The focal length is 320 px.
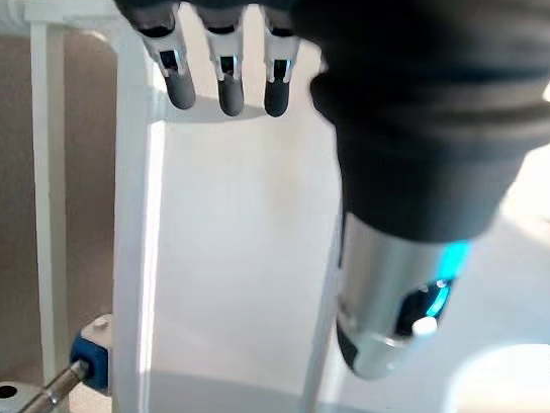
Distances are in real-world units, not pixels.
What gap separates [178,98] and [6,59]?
0.448 metres

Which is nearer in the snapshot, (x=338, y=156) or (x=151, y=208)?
(x=338, y=156)

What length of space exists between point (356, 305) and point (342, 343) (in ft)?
0.058

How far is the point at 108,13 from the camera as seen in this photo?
29.0 centimetres

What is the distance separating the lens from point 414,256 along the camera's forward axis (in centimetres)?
6.7

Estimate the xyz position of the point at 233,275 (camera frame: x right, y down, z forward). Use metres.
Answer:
(-0.029, 0.048, 0.217)

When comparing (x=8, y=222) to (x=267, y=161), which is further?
(x=8, y=222)

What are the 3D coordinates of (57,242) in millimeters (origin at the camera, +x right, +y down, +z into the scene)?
(-286, 47, 405)

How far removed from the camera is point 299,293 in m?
0.206

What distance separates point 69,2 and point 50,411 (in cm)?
39.0

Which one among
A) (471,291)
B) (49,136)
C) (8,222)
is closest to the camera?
(471,291)

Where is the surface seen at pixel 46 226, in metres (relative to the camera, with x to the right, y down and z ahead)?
(-0.294, 0.025, 0.396)

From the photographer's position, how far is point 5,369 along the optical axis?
519 millimetres

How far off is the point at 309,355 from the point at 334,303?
4.3 centimetres

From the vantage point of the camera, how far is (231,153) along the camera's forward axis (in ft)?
0.662

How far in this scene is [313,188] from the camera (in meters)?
0.192

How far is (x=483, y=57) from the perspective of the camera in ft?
0.155

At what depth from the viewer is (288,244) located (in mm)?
202

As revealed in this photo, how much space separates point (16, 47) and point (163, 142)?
1.362 feet

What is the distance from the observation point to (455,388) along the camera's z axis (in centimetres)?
18.5

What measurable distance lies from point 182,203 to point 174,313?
3.35 inches

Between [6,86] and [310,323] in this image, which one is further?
[6,86]

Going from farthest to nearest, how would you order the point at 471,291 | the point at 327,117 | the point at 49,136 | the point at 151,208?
the point at 49,136 > the point at 151,208 > the point at 471,291 > the point at 327,117
